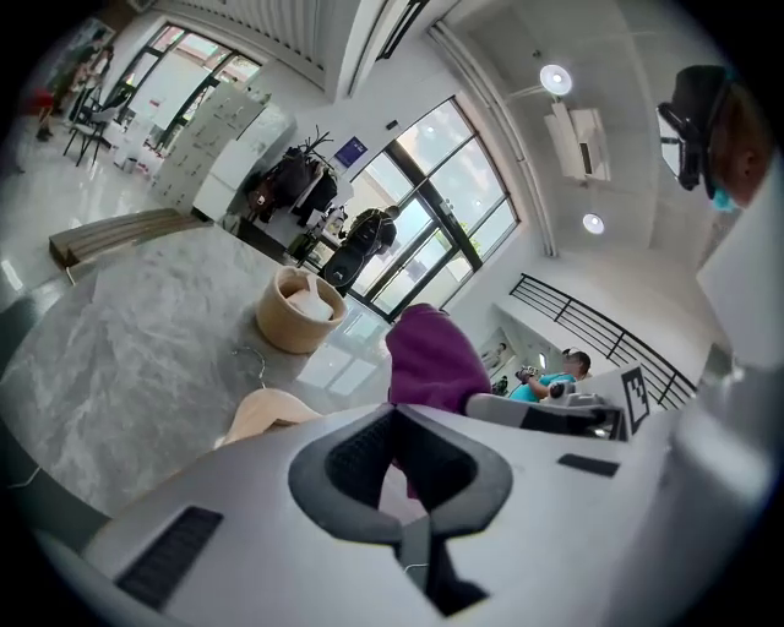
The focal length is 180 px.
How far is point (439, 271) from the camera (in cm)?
413.3
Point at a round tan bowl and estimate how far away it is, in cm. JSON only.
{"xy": [284, 325], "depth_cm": 27.1}
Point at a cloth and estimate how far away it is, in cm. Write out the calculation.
Pixel: (436, 366)
Endpoints: (392, 360), (477, 357)
Size in the image = √((477 - 392)² + (360 - 357)²) = 85 px
Physical size ≈ 7.1 cm
Distance = focal length × physical size / size in the image = 180 × 7.1 / 85 = 15.0 cm
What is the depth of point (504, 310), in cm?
463.5
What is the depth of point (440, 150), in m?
2.871
